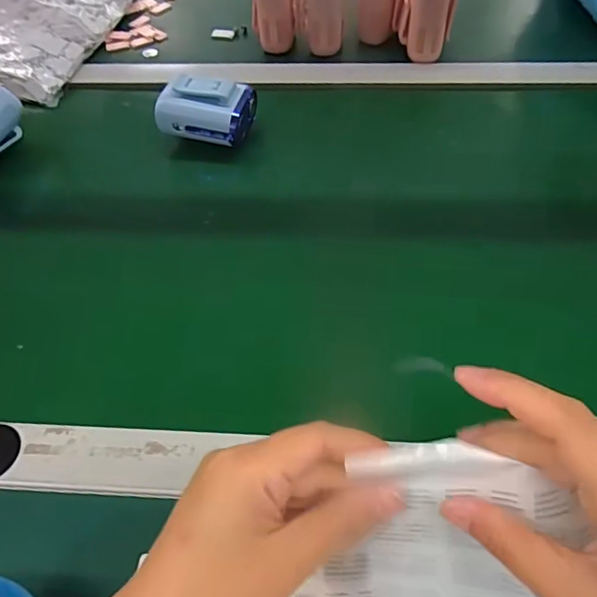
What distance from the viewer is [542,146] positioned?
59.7 cm

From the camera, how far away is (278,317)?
0.589 metres

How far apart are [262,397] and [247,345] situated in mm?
60

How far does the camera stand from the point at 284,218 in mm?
596

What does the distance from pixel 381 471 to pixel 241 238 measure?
0.418 m

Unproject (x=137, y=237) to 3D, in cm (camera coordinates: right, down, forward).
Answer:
(-16.0, -6.1, 51.8)

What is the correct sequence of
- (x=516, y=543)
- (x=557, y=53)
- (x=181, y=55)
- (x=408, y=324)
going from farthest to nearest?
1. (x=557, y=53)
2. (x=181, y=55)
3. (x=408, y=324)
4. (x=516, y=543)

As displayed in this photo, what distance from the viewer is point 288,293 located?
23.32 inches

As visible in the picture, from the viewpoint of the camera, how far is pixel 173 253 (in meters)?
0.538

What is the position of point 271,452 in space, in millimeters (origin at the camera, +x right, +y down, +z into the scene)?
(-10, 57, 191)

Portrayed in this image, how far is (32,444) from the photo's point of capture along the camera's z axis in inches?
13.15

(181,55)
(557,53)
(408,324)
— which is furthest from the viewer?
(557,53)

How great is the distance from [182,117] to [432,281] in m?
0.317

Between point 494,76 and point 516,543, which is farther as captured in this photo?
point 494,76

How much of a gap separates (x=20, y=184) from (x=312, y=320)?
0.330 meters

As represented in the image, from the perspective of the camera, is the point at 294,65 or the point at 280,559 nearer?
the point at 280,559

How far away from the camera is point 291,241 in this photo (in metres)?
0.596

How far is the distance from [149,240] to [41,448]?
246 millimetres

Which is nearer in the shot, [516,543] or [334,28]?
[516,543]

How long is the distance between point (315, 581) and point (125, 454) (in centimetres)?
13.8

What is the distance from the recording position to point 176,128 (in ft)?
1.652

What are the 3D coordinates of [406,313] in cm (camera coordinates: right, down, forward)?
(12.5, 1.7, 59.1)

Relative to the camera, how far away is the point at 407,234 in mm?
598
